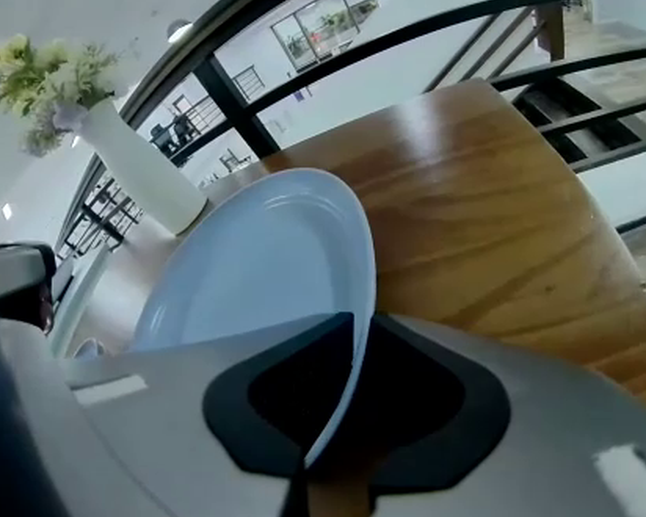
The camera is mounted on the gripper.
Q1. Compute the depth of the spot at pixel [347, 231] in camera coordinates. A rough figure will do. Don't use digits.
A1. six inches

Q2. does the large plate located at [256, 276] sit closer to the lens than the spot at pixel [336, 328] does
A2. no

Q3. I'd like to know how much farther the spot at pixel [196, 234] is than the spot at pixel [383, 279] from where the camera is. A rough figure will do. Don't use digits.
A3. four inches

